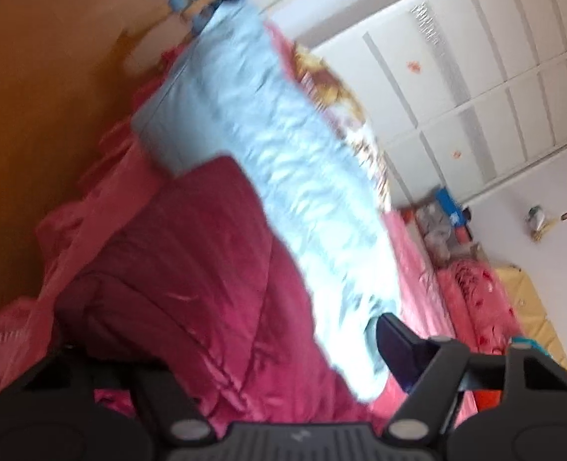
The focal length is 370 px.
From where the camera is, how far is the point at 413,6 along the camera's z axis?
172.6 centimetres

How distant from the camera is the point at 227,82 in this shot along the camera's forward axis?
28.4 cm

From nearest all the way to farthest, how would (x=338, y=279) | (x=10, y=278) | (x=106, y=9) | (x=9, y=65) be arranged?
(x=338, y=279), (x=10, y=278), (x=9, y=65), (x=106, y=9)

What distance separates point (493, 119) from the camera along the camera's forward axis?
2139mm

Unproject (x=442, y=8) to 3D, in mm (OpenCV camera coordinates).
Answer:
(895, -1285, 1726)

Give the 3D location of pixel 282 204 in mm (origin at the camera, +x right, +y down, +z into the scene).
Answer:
(-1, -19, 271)

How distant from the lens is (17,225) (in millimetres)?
561

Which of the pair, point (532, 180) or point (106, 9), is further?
point (532, 180)

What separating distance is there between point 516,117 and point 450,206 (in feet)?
2.65

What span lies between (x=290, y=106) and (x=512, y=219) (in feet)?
8.18

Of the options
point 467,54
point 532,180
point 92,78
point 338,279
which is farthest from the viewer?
point 532,180

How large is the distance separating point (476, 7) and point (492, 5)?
0.390 feet

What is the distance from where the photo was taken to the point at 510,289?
73.47 inches

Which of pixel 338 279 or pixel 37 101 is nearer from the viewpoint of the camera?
pixel 338 279

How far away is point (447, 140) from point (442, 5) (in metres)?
0.91

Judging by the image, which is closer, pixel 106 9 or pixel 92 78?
pixel 92 78

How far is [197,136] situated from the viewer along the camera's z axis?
279mm

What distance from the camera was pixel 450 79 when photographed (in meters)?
1.99

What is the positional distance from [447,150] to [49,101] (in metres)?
2.31

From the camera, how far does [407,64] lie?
1955 millimetres

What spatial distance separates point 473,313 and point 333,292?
5.006ft

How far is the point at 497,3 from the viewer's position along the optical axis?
164.9 centimetres

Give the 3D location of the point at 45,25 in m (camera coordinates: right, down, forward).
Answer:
(-0.681, -0.580, 0.776)
